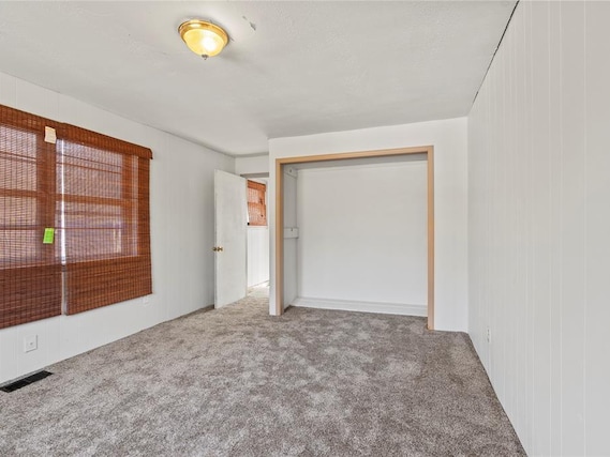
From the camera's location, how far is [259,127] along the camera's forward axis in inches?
145

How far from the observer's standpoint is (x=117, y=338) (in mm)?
3301

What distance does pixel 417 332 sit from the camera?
3.28m

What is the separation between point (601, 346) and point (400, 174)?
355 centimetres

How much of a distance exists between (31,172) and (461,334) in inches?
172

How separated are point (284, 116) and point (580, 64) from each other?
2.67 m

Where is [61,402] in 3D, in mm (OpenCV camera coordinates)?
(-1660, 1197, 2111)

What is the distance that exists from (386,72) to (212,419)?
276 cm

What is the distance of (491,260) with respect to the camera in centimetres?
216

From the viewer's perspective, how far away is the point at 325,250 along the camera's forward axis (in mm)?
4646

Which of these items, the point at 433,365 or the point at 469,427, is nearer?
the point at 469,427

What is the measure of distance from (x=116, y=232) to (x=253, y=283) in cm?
328

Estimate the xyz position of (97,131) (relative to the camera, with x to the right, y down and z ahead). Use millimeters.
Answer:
(-2138, -1008, 3165)

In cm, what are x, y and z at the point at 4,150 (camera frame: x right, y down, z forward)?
(-234, -61, 243)

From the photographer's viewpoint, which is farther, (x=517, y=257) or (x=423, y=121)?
(x=423, y=121)

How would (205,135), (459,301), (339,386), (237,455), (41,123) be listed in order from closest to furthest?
1. (237,455)
2. (339,386)
3. (41,123)
4. (459,301)
5. (205,135)

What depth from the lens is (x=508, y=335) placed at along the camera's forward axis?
176 cm

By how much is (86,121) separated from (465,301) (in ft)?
14.5

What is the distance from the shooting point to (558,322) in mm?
1148

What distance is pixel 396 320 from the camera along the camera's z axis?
3724mm

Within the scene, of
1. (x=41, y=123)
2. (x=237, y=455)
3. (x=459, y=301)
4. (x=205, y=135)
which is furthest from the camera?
(x=205, y=135)

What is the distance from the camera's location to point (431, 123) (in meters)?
3.38

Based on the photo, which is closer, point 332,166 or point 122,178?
point 122,178
